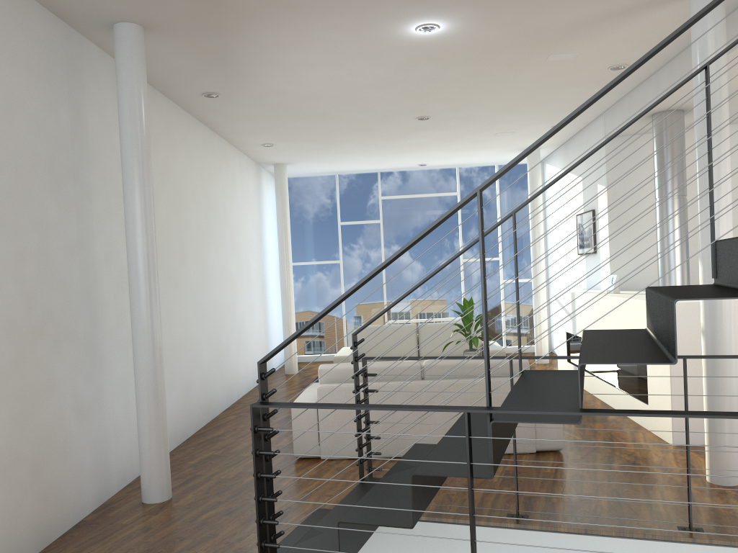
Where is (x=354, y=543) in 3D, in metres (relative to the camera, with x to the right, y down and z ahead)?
(-0.05, 0.84, 2.13)

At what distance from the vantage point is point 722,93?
3.01m

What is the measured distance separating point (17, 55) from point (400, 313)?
6.01 m

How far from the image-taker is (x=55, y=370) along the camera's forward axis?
2.88m

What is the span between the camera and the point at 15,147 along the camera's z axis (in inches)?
105

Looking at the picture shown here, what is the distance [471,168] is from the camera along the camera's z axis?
8.17 m

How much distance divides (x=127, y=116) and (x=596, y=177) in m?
4.34

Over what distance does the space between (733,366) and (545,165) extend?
5.28 meters

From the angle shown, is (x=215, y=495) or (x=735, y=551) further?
(x=215, y=495)

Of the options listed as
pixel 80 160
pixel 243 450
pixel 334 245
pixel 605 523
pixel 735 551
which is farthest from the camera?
pixel 334 245

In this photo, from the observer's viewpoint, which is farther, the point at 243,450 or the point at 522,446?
the point at 243,450

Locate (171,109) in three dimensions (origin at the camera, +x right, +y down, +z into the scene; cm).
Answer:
(-140, -131, 453)

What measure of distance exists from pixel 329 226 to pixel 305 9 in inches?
205

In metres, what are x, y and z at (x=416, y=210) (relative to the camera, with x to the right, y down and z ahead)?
(0.62, -1.06, 8.22)

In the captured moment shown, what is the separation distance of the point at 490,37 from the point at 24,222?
2.59 meters

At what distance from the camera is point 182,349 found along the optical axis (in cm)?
452

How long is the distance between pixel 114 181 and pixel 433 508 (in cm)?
245

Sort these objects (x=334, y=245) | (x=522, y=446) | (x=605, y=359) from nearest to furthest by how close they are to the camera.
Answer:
(x=605, y=359) → (x=522, y=446) → (x=334, y=245)

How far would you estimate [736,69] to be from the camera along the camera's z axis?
3767 mm

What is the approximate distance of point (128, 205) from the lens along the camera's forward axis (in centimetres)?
318

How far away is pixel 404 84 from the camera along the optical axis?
14.5ft

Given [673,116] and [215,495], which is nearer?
[215,495]

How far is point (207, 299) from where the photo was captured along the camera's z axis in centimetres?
513
